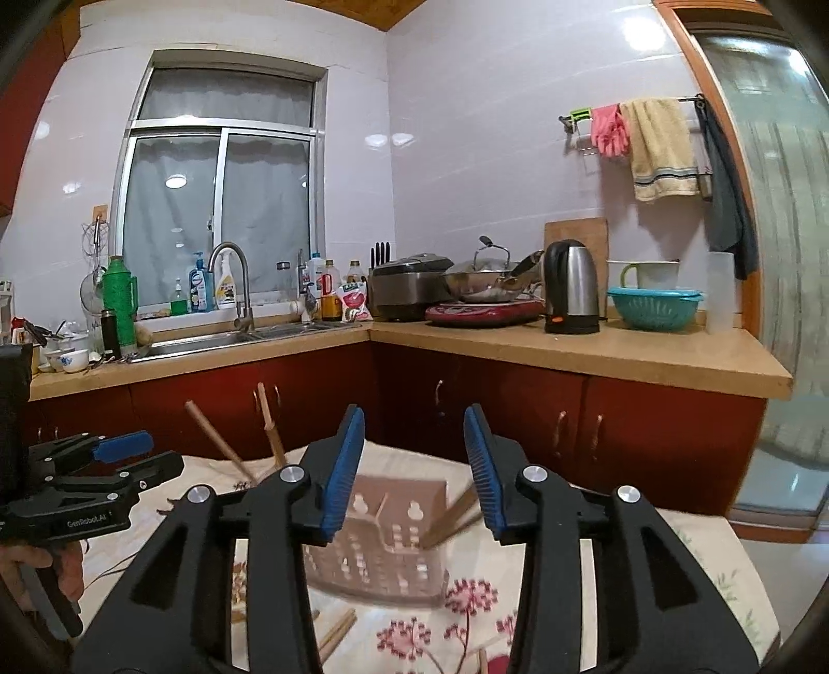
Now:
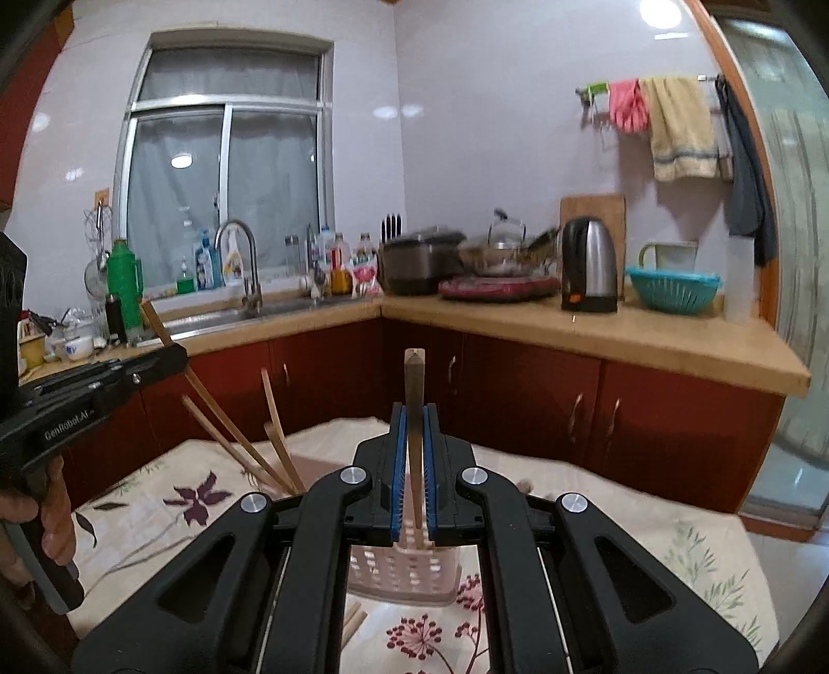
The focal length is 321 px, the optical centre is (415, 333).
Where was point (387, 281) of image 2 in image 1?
[376, 307]
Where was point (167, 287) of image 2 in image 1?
[161, 307]
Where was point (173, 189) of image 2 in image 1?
[170, 209]
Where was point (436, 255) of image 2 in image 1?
[423, 281]
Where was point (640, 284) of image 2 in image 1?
[622, 303]
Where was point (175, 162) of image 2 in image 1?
[171, 182]
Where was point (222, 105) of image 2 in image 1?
[218, 128]
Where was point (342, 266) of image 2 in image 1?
[332, 292]
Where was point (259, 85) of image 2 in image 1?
[254, 109]
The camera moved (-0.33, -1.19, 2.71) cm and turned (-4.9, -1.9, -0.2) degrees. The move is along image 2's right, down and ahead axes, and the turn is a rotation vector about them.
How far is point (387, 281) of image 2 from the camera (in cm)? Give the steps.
In image 1: (376, 307)
Lens distortion: small
Without the rotation = (376, 307) rotated by (4.9, 1.9, 0.2) degrees = (387, 279)
Shift in y = 279 − 281 = -2 px, too small to triangulate
Estimated depth ≈ 119.4 cm
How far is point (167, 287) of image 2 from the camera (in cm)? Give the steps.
In image 1: (161, 307)
Lens distortion: too large to triangulate
Estimated depth ≈ 109.9 cm
